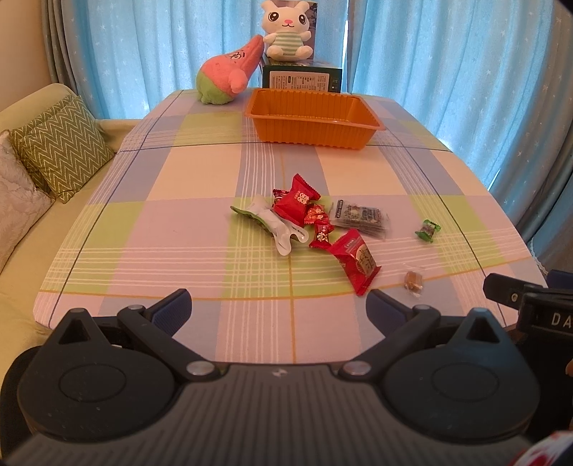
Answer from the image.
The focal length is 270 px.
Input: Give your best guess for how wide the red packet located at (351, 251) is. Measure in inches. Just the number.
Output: 1.4
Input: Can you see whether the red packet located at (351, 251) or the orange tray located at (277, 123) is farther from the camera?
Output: orange tray
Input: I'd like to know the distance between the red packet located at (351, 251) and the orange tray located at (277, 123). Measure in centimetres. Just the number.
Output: 29.6
